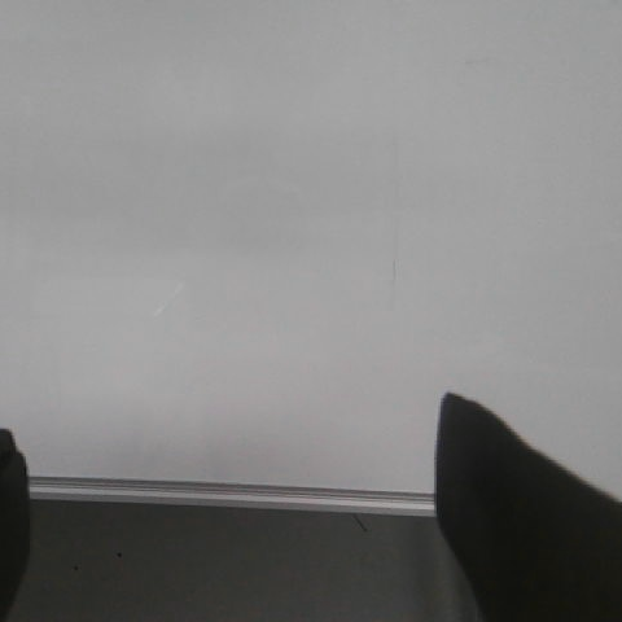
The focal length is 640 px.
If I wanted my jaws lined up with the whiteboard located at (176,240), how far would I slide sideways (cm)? Left: 2.7 cm.
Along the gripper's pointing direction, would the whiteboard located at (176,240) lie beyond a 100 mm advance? Yes.
